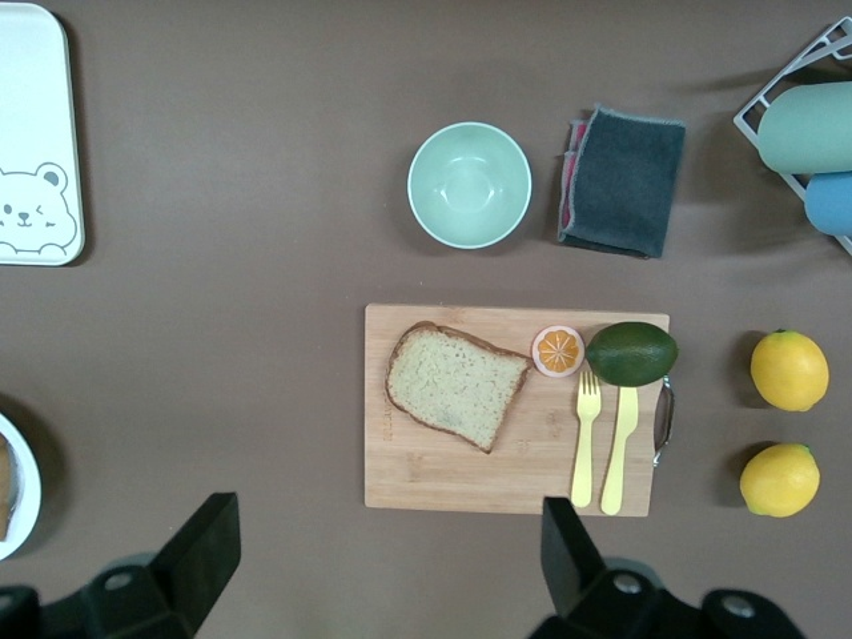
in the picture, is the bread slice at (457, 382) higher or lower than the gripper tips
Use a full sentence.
The bread slice at (457, 382) is higher in the picture.
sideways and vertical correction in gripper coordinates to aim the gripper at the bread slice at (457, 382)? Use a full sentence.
The sideways and vertical offset from the gripper's axis to the bread slice at (457, 382) is 45 millimetres right and 53 millimetres down.
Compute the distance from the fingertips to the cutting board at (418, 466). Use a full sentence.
The cutting board at (418, 466) is located 440 millimetres from the end effector's fingertips.
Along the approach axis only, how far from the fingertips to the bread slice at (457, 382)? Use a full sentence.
The remaining forward travel before the fingers are even with the bread slice at (457, 382) is 395 millimetres.
